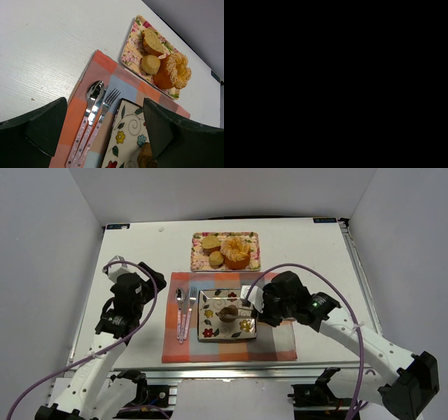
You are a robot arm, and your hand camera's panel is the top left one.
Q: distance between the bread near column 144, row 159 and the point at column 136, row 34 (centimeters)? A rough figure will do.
39

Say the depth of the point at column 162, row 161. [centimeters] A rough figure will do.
9

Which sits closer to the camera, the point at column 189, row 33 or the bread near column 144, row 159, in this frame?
bread near column 144, row 159

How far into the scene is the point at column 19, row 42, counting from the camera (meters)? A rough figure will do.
0.29

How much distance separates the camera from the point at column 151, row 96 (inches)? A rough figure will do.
18

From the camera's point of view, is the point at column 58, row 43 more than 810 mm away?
no

